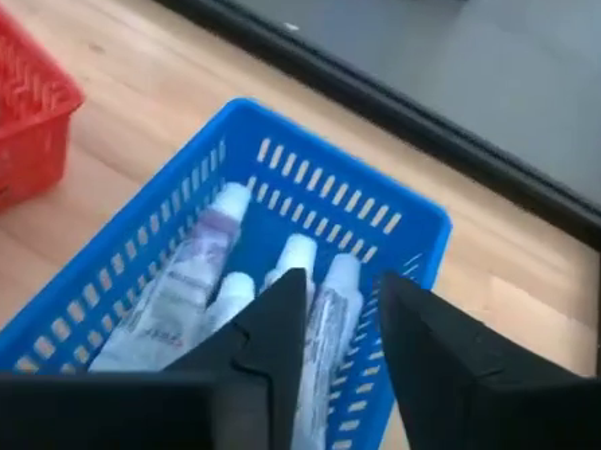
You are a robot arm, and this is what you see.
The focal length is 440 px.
Prompt: Find the gripper displacement, left-right and up-down in the camera view, that aligns it with the black frame rail near (448,126). Round it. Don't use digits.
Response: right by eight centimetres; up by one centimetre

Prompt: pointing line of jaws within 3 centimetres of the blue basket near (327,148)
Response: yes

Prompt: I need the approach-axis distance from the fingertips to the blue basket near (327,148). Round it. Don't use digits.
Response: ten centimetres

